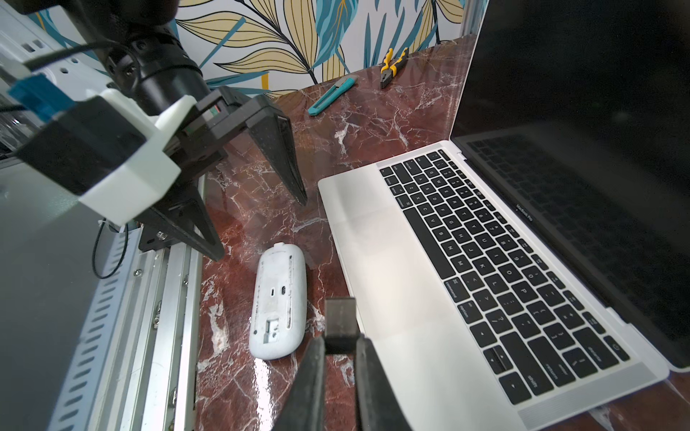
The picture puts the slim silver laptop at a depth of 262 millimeters.
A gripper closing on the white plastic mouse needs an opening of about 54 millimeters.
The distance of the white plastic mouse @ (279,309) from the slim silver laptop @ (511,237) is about 255 millimeters.
